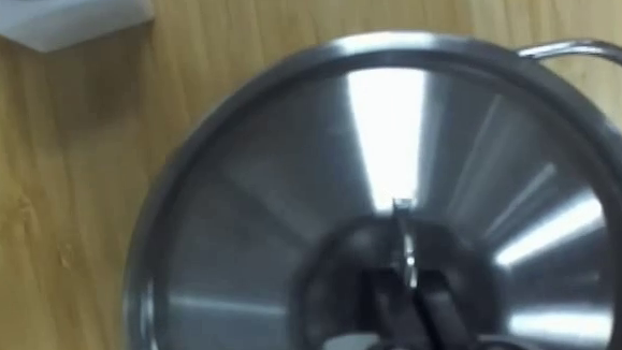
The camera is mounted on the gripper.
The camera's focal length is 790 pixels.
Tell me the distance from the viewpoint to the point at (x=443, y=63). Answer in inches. 7.0 inches.
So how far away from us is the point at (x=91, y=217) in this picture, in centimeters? 23.1 centimeters.
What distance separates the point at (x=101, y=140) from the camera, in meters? 0.229 meters.
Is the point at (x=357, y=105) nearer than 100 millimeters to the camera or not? No.
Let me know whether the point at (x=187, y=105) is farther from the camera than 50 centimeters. No.
